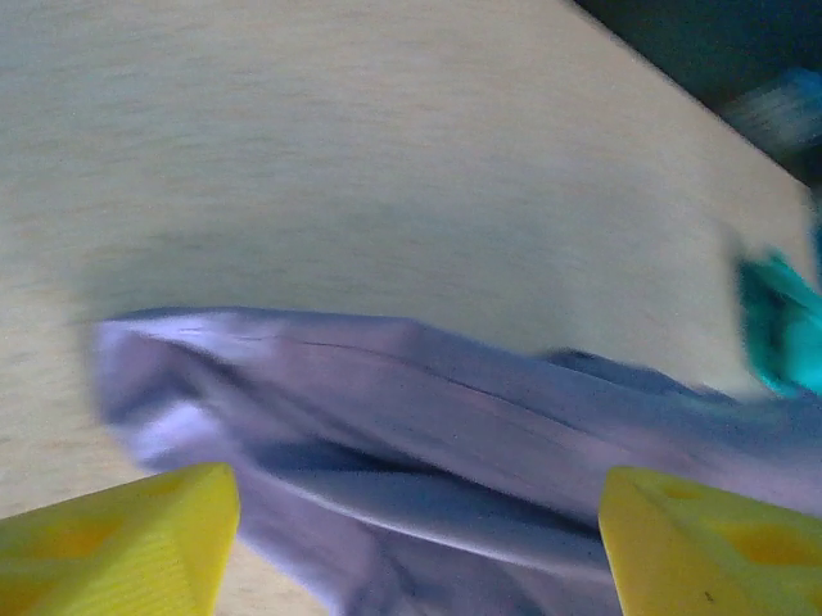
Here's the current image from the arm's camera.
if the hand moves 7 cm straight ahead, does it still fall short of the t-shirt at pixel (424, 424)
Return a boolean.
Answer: True
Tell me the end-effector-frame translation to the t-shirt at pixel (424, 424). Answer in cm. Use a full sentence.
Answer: In gripper coordinates, the offset from the fingertips to the t-shirt at pixel (424, 424) is 0.3 cm to the right, 7.0 cm down and 10.1 cm forward.
